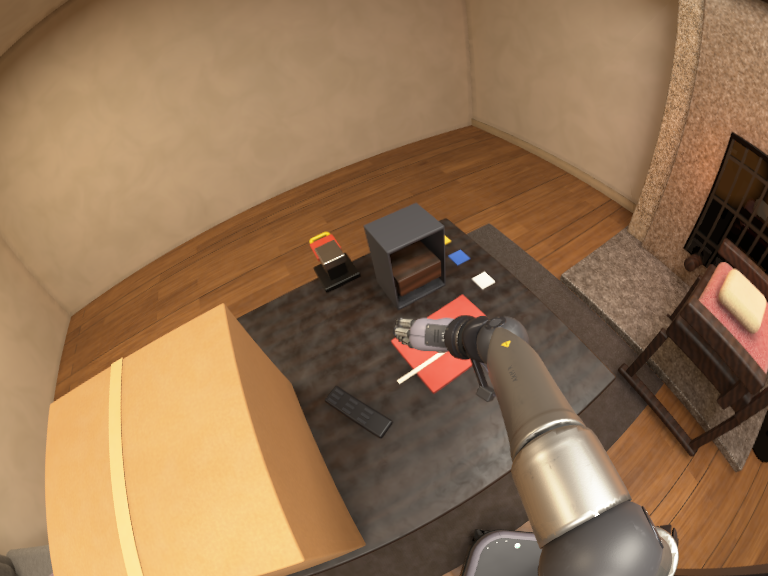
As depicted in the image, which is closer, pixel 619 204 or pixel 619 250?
pixel 619 250

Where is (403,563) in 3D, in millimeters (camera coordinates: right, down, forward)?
(81, 1143, 997)

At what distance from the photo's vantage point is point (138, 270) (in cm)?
271.1

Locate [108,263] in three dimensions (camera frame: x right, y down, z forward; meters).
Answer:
(-2.835, -0.252, 2.469)

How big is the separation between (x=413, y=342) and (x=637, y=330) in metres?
1.687

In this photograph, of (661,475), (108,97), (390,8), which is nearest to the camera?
(661,475)

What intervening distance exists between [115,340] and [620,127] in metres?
4.584

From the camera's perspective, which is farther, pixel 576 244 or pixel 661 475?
pixel 576 244

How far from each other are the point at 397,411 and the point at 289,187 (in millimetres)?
2893

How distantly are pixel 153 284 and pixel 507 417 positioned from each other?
3.186 metres

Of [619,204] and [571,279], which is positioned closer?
[571,279]

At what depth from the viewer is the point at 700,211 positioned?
1.259 m

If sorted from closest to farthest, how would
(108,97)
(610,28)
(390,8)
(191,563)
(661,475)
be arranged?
(191,563)
(661,475)
(610,28)
(108,97)
(390,8)

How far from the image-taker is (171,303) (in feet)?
7.446

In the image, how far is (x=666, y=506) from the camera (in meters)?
0.847

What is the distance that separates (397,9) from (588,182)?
2.451 metres

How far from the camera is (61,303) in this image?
7.615 feet

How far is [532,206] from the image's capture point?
92.84 inches

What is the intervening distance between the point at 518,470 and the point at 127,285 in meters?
3.623

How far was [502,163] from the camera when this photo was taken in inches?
112.58

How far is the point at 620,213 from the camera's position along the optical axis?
2.172 meters

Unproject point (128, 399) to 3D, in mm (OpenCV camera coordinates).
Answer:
(-447, 195, 417)

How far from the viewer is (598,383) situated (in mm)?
644
